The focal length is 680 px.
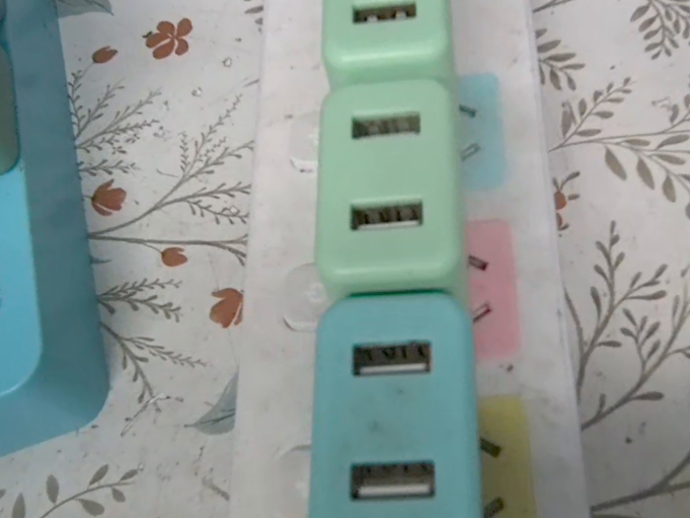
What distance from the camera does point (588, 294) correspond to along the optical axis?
18.4cm

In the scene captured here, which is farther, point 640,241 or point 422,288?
point 640,241

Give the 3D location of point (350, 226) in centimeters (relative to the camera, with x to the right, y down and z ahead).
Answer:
(0.1, -0.5, 11.9)

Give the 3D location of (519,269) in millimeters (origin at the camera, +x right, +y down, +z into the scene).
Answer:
(42, 3, 158)

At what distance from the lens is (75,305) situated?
199 millimetres

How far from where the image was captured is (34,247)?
0.189m

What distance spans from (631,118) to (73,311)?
6.72 inches

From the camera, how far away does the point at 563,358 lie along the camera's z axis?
0.147 metres

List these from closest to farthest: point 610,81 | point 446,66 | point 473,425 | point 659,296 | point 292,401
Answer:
point 473,425 → point 446,66 → point 292,401 → point 659,296 → point 610,81

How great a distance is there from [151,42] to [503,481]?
0.620 ft

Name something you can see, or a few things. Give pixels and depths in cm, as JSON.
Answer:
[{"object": "strip", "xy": [273, 347], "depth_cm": 16.3}]

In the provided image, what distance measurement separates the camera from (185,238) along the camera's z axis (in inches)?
8.52

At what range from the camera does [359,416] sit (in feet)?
0.342

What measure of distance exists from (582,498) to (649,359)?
0.178 feet

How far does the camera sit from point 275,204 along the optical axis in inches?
7.06

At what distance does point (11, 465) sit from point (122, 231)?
2.73 inches

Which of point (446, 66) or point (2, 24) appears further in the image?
point (2, 24)

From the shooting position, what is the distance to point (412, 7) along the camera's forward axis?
0.139 meters
